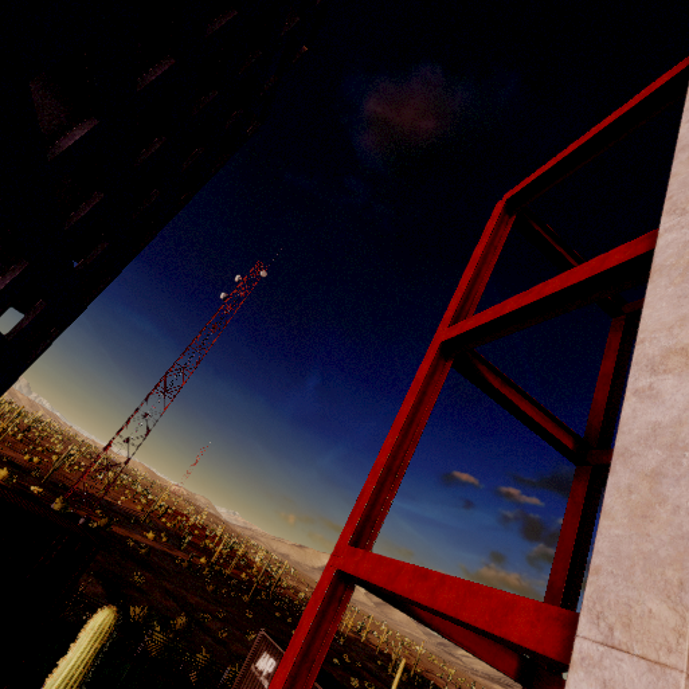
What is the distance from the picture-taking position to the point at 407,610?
607cm

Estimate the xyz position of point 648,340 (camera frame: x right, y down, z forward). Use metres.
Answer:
(2.56, -0.02, 3.77)

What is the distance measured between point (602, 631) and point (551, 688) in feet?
17.8

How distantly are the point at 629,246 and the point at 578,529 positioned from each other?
5.35m

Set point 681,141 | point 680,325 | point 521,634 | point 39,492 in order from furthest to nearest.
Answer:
point 39,492, point 681,141, point 680,325, point 521,634

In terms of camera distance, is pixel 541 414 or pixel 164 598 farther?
pixel 164 598

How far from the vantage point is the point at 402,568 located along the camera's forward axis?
15.0 feet

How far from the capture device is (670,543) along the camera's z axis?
103 inches

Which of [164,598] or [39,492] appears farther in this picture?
[39,492]

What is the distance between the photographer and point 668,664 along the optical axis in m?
2.25

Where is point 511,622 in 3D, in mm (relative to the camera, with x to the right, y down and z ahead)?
(1245, 2109, 3203)

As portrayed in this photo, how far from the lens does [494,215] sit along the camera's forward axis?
9439 millimetres

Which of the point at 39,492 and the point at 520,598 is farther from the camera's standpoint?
the point at 39,492

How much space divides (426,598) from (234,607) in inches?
3225

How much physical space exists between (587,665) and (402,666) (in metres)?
50.2

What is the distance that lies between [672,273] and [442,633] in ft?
18.3

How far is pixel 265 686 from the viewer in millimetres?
13756

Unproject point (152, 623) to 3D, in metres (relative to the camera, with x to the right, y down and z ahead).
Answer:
(-17.30, 25.12, 36.56)

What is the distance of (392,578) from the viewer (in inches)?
181

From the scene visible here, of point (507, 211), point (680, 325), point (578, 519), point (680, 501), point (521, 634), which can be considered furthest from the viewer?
point (507, 211)

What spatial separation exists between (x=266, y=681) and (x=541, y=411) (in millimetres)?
13248

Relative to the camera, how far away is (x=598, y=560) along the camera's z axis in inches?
114

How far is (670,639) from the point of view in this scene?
7.58 ft
